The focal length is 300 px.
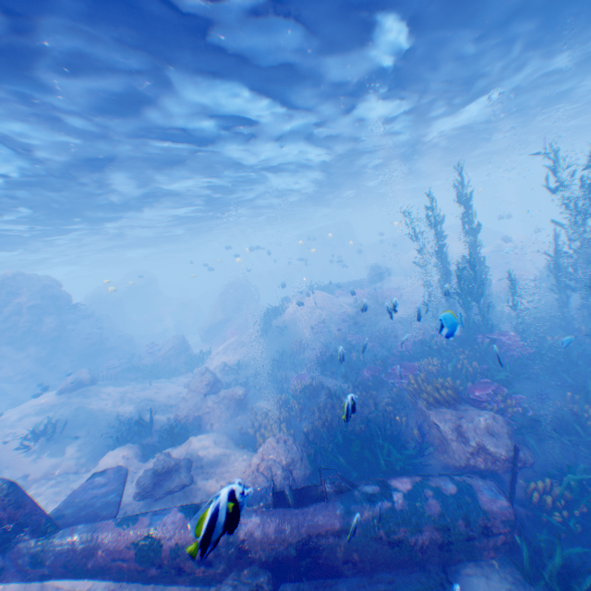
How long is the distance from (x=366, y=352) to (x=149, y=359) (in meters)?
16.0

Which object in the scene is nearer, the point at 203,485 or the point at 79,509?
the point at 79,509

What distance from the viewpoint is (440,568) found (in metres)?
5.46

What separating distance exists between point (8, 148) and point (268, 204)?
21.4m

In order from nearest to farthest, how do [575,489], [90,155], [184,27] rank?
[575,489] → [184,27] → [90,155]

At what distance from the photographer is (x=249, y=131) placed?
13898 mm

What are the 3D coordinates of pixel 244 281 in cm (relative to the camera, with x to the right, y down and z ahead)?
(-651, -182, 3753)

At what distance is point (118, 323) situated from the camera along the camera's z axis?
31938 millimetres

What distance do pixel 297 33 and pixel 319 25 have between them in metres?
0.64

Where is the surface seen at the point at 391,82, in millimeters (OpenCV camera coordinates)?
(4069, -8976, 12461)

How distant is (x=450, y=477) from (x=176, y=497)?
7240 millimetres

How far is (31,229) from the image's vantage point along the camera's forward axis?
21.0m

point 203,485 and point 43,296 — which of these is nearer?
point 203,485

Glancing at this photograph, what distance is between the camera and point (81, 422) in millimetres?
13352

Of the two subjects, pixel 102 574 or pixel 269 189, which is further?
pixel 269 189

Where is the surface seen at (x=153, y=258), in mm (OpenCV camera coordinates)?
(-25304, -6676, 52750)

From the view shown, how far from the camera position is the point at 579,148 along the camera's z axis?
130ft

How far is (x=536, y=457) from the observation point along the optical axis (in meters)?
7.85

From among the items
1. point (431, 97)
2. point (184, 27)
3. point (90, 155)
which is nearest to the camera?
point (184, 27)

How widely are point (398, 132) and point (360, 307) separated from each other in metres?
14.3

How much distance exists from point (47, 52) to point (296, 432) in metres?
13.4

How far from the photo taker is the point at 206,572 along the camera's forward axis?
5.49 metres

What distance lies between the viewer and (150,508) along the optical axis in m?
8.27
